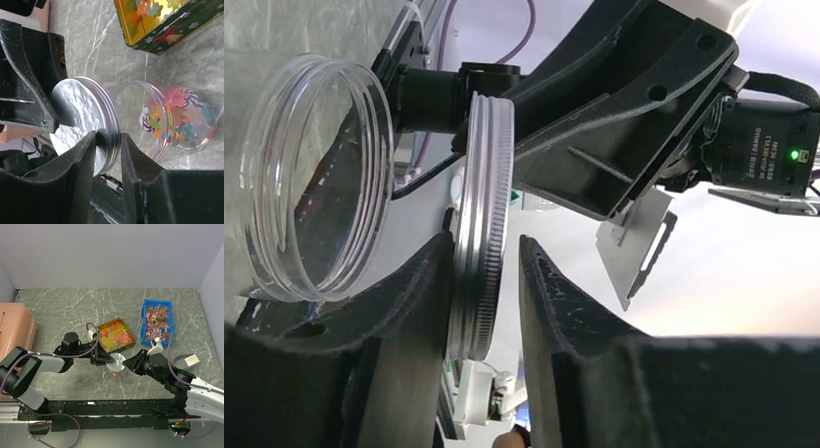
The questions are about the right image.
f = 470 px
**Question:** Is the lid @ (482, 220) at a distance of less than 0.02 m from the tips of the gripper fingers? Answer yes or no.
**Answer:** no

